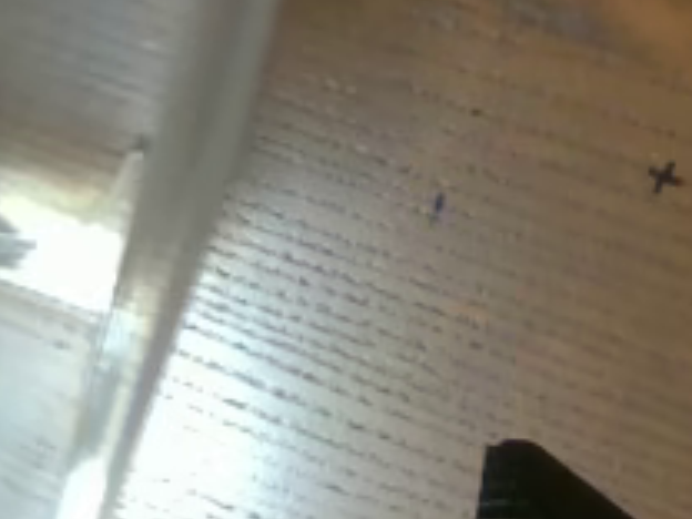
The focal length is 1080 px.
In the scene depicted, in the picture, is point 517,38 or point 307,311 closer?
point 517,38

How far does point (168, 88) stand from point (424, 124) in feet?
0.153

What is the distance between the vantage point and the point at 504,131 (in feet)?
0.635

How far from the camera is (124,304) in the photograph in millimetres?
210

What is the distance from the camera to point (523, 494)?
0.092 meters

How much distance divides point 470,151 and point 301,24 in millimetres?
37

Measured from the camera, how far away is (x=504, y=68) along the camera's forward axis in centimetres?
18.9

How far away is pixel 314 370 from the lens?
0.212 meters

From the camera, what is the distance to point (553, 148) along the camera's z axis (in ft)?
0.636

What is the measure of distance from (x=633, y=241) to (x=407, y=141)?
1.69 inches

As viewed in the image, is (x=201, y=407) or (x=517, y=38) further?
(x=201, y=407)

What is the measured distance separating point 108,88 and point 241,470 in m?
0.081

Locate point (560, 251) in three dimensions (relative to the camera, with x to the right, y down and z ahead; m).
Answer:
(0.037, -0.002, 0.201)

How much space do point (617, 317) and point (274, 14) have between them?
82 mm

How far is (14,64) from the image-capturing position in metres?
0.194

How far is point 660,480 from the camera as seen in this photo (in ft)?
0.705

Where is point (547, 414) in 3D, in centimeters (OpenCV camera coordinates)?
(3.6, 2.8, 21.2)

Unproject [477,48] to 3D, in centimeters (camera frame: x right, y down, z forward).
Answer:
(2.2, -3.7, 18.9)

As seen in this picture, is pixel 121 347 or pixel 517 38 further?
pixel 121 347

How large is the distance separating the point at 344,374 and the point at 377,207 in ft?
0.112

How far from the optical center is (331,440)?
217mm
